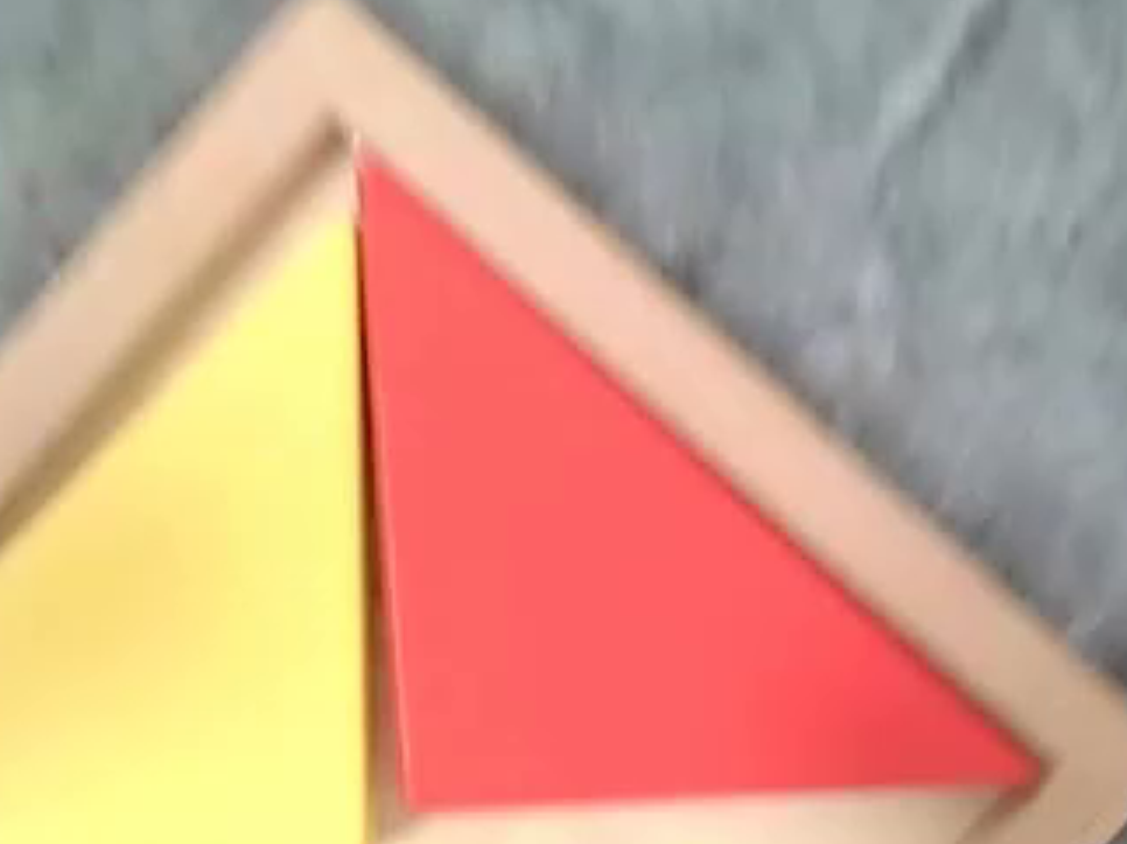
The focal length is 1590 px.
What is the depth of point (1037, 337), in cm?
17.2
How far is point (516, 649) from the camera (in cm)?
16.6
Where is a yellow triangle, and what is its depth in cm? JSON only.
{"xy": [134, 691], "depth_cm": 16.6}
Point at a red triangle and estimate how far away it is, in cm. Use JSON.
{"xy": [610, 635], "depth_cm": 16.6}
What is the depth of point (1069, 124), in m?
0.168
